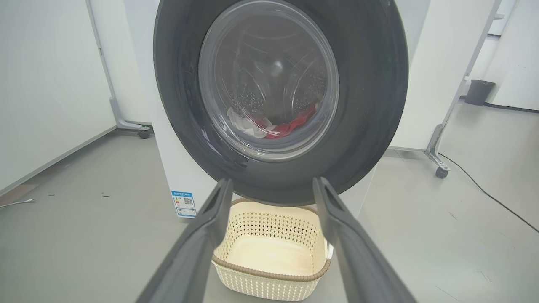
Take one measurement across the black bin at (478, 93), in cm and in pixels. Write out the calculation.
Actual span ≈ 30.3 cm
Endpoints: (475, 105), (483, 80)
Apparent span = √((483 - 475)² + (105 - 80)²) = 26 px
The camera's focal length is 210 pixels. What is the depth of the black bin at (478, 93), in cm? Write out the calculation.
Distance = focal length · actual span / apparent span = 210 · 30.3 / 26 = 244.7 cm
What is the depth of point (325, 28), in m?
0.388
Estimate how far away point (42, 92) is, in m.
0.771
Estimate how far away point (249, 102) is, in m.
0.538
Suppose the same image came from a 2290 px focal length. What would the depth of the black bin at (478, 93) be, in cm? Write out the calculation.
Distance = focal length · actual span / apparent span = 2290 · 30.3 / 26 = 2668.7 cm
